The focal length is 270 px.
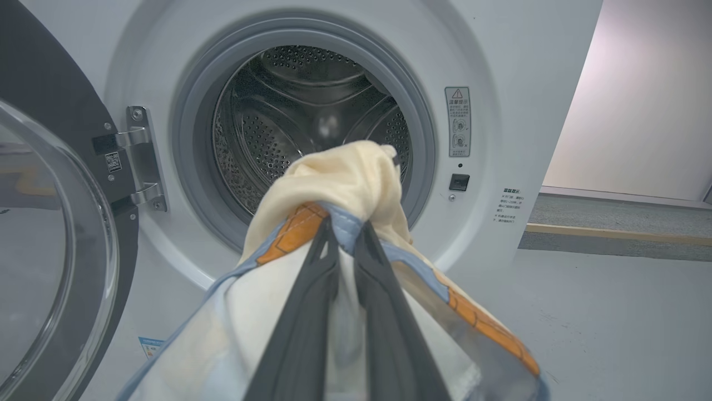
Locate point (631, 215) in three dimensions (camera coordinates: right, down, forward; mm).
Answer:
(1300, 98, 1230)

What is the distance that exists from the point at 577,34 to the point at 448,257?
0.965 ft

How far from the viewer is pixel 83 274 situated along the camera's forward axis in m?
0.25

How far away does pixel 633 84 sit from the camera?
1.16 meters

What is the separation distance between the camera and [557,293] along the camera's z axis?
88.1cm

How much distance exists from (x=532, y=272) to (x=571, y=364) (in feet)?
1.25

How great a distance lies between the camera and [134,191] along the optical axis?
327 millimetres

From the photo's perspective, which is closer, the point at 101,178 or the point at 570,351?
the point at 101,178

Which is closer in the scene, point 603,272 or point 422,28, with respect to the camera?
point 422,28

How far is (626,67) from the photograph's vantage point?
1.13m

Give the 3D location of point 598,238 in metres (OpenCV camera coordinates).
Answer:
(1.002, 0.179, 1.087)

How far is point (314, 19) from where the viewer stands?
280 mm

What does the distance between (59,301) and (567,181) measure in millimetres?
1785

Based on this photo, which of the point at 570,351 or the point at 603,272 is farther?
the point at 603,272

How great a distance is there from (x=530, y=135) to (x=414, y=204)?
0.16 meters

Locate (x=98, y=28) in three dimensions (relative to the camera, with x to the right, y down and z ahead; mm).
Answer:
(-265, -172, 265)

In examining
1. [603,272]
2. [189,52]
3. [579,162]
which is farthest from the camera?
[579,162]

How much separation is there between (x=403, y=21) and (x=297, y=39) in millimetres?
113

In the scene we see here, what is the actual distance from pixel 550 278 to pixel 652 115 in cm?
99.0

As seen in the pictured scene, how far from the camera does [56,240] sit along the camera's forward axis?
23.4cm

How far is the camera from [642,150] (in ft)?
4.15

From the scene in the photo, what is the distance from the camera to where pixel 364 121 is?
62.9 centimetres

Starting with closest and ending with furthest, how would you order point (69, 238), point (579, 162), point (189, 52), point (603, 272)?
1. point (69, 238)
2. point (189, 52)
3. point (603, 272)
4. point (579, 162)
